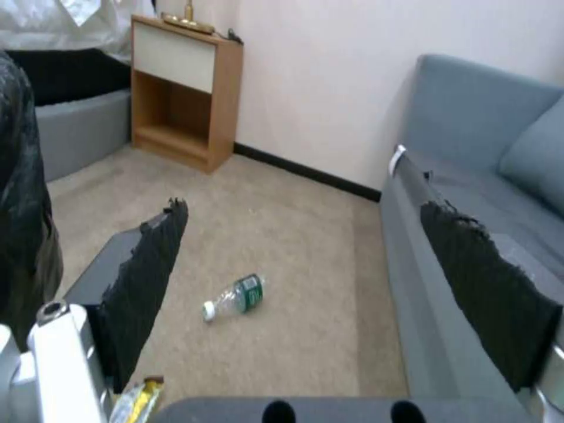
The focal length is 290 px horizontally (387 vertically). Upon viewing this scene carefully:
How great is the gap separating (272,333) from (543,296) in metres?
0.674

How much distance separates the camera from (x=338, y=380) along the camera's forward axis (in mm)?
643

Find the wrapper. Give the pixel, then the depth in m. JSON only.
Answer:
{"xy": [138, 400], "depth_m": 0.497}

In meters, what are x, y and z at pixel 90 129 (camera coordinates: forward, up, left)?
(1.101, 0.243, 0.745)

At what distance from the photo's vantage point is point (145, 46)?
120.4 cm

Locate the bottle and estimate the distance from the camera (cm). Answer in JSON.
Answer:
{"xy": [234, 295], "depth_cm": 71.7}

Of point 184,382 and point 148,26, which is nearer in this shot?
point 184,382

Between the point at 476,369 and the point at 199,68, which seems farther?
the point at 199,68

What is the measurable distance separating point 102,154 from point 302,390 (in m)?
1.091

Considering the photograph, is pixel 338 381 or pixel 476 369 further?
pixel 338 381

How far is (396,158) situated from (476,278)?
3.541 feet

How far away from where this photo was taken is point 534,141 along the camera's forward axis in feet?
3.263

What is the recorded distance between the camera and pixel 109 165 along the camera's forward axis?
116.5cm

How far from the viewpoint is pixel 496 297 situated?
83 millimetres

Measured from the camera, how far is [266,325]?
2.362 ft

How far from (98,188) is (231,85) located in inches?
26.52

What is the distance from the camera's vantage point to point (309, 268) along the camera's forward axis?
94.2 cm

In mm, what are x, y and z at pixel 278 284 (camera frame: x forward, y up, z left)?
(851, -158, 12)

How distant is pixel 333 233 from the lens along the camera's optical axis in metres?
1.157
